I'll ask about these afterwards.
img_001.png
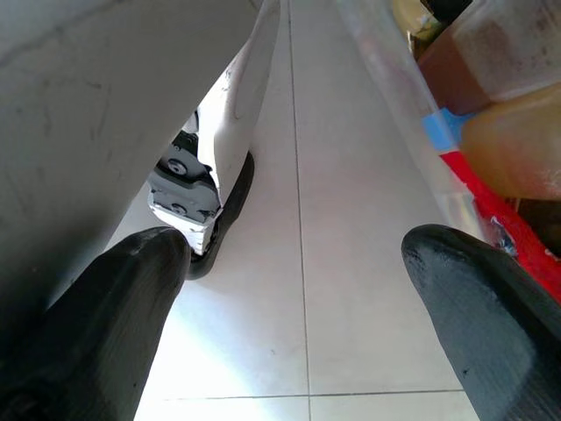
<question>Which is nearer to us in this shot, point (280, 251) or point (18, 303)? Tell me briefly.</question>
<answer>Looking at point (280, 251) and point (18, 303), what sits nearer the lens is point (18, 303).</answer>
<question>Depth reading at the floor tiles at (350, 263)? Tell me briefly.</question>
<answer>The floor tiles at (350, 263) is at a depth of 524 mm.</answer>
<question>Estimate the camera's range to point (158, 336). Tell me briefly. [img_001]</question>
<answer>The estimated depth of point (158, 336) from the camera is 87 mm.</answer>
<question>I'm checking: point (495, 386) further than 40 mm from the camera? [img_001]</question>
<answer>yes</answer>
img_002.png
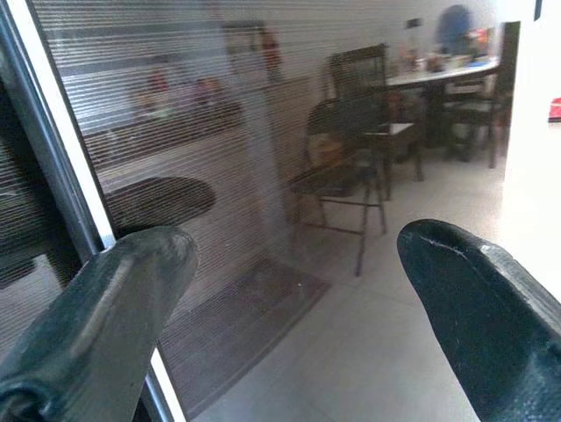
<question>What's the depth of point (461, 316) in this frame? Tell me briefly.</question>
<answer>In this image, the depth of point (461, 316) is roughly 73 mm.</answer>
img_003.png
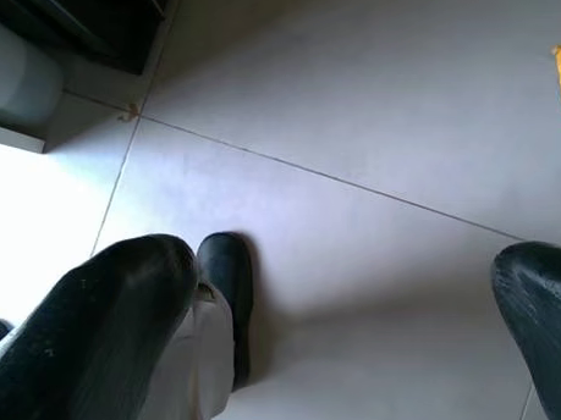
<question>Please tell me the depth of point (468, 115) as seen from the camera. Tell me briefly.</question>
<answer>The depth of point (468, 115) is 611 mm.</answer>
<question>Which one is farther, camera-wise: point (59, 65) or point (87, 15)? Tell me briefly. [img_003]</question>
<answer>Out of point (59, 65) and point (87, 15), the one further from the camera is point (59, 65).</answer>
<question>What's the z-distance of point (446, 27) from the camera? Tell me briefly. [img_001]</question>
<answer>The distance between the lens and point (446, 27) is 272 mm.</answer>
